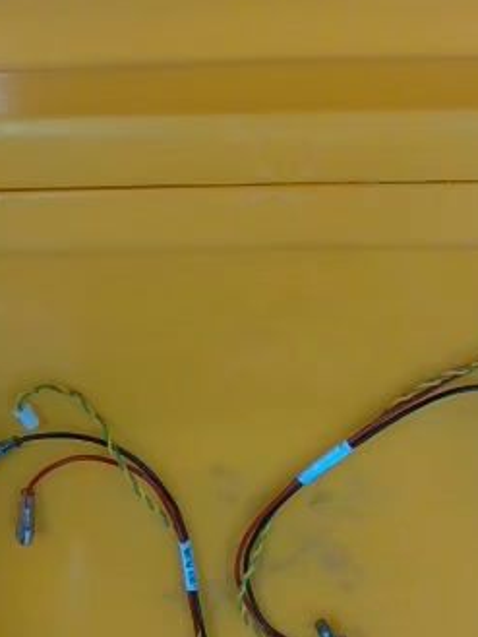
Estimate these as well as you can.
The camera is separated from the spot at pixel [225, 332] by 0.251 metres.
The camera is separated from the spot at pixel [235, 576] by 0.290 metres.
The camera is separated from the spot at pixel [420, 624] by 0.294 metres.
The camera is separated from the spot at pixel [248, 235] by 0.171 metres.
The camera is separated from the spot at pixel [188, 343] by 0.254 metres.
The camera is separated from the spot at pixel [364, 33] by 0.212 metres.
